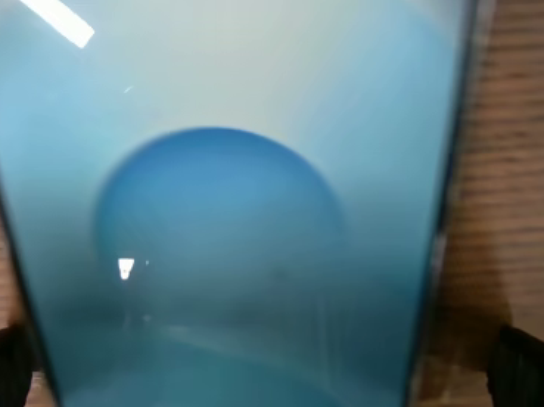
wrist-cam gripper alignment to the phone at (213, 70) = Left by 6 millimetres; up by 57 millimetres.
